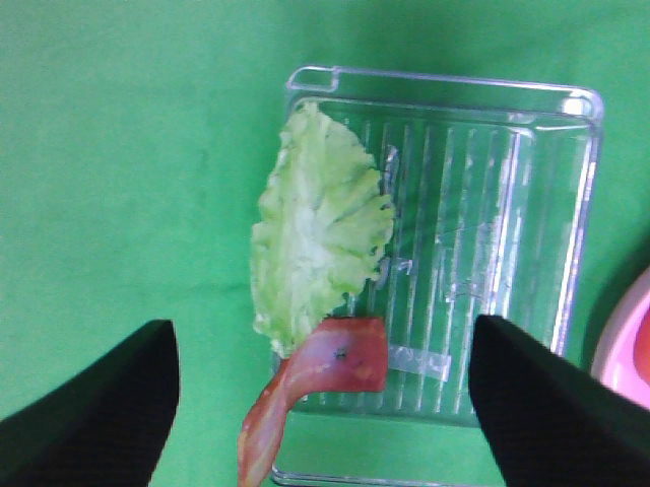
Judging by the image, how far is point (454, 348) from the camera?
284 millimetres

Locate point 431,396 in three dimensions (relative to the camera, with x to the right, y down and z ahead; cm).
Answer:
(6.2, 10.1, 29.0)

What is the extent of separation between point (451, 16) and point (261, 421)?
0.208 m

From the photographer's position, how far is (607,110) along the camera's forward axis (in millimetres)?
257

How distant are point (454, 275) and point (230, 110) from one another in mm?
148

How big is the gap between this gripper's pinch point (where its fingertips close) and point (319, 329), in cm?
15.8

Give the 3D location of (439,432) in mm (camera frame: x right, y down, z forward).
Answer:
(68, 124, 297)

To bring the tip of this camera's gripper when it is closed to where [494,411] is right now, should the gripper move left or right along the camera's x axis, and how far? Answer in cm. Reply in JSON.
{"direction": "right", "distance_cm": 3.7}

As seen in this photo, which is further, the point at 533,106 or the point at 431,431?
the point at 431,431

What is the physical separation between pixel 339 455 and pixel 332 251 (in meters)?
0.132

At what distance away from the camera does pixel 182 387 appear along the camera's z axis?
0.946ft

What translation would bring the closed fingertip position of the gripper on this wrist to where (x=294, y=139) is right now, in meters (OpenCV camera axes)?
(-0.012, -0.065, 0.085)

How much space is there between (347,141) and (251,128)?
0.050 meters

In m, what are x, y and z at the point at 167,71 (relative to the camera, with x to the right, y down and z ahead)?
(-0.077, -0.074, 0.250)

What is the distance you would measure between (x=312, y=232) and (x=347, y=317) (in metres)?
0.060

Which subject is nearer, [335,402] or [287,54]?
[287,54]

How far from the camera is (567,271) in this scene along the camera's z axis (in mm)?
274

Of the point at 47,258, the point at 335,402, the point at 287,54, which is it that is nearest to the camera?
the point at 287,54

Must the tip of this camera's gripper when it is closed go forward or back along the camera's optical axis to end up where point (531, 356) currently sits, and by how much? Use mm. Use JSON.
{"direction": "back", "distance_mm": 25}

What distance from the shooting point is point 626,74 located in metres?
0.254

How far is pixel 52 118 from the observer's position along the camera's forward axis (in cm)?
25.5

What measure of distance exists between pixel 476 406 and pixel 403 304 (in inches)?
6.29

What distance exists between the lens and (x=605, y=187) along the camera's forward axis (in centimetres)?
26.6

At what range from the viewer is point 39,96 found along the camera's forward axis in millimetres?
252

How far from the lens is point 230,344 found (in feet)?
0.928

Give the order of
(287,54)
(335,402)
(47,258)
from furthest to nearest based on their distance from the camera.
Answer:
1. (335,402)
2. (47,258)
3. (287,54)
